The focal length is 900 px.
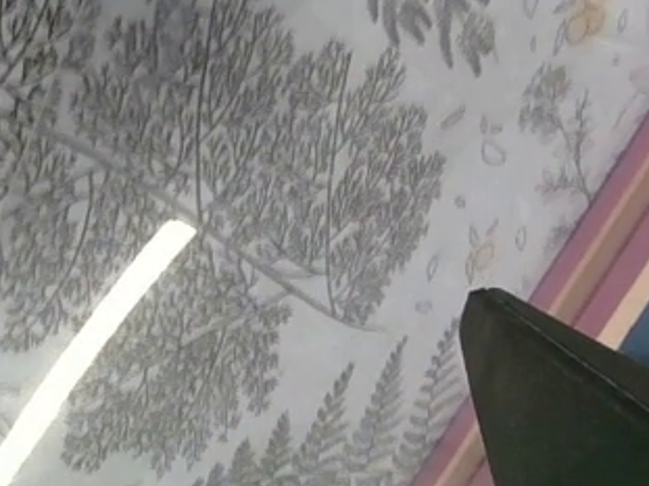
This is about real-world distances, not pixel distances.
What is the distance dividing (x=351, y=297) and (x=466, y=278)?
0.136 ft

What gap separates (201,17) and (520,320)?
0.237 ft

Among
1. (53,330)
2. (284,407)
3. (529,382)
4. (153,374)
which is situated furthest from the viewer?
(284,407)

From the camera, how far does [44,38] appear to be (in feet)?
0.44

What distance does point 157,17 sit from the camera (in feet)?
0.48

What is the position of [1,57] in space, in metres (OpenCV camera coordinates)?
(-0.050, -0.028, 0.131)

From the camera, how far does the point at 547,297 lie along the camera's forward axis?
0.27m

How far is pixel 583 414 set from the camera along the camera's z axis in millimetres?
106

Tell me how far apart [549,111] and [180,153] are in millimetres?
107

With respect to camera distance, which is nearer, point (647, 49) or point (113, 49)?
point (113, 49)

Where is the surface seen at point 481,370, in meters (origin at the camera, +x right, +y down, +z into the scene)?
(0.024, 0.019, 0.144)

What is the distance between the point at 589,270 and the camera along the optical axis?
26.5 cm

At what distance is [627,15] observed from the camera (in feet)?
0.75

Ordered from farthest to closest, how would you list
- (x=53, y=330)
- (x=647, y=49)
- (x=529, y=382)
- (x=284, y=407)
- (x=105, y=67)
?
(x=647, y=49) → (x=284, y=407) → (x=53, y=330) → (x=105, y=67) → (x=529, y=382)

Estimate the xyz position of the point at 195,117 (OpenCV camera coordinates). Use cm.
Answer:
(-2.4, -2.3, 16.1)

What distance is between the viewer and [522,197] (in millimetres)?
240

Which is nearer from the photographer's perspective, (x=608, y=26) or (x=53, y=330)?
(x=53, y=330)

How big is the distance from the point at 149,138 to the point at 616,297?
0.512ft

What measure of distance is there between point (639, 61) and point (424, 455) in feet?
0.42

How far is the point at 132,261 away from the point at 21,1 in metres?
0.06

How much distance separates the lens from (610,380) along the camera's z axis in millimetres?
104

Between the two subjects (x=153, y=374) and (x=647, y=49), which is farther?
(x=647, y=49)

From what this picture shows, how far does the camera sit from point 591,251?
264 millimetres
